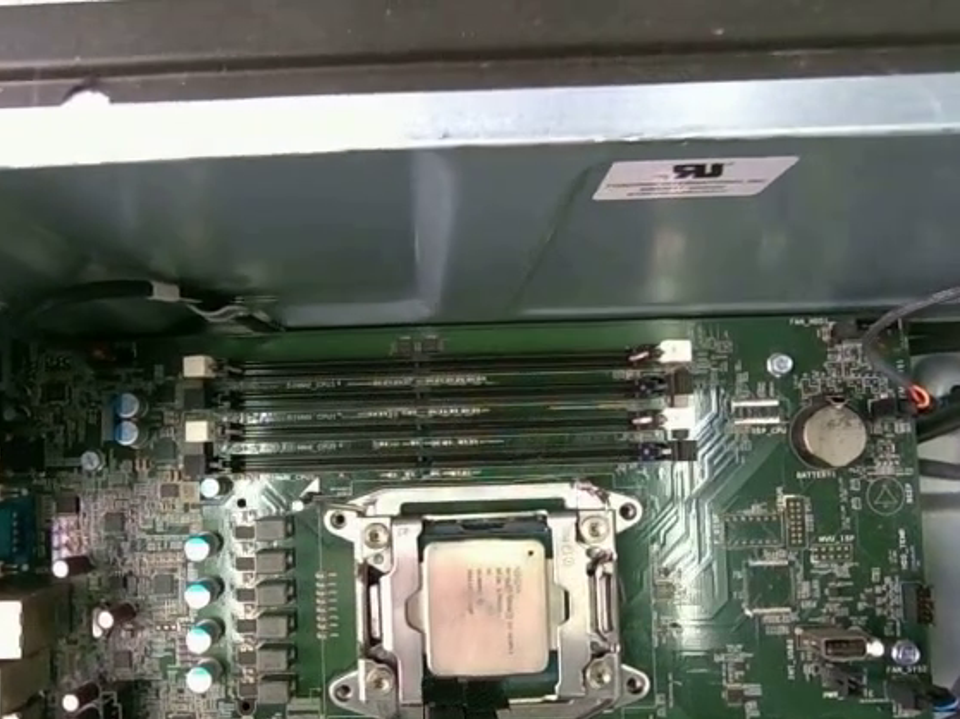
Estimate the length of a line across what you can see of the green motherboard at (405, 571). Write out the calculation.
Actual size ≈ 27.6 cm
Edge pixels: (73, 571), (921, 571)
Size in pixels = 921 - 73 = 848 px
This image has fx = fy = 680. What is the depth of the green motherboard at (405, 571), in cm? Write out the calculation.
Distance from the camera = focal length × actual size / size in pixels = 680 × 27.6 / 848 = 22.1 cm
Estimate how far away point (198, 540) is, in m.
0.216
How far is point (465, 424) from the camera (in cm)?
22.3
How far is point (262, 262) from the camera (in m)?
0.167
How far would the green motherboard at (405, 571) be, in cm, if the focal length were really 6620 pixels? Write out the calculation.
Distance from the camera = focal length × actual size / size in pixels = 6620 × 27.6 / 848 = 215.5 cm
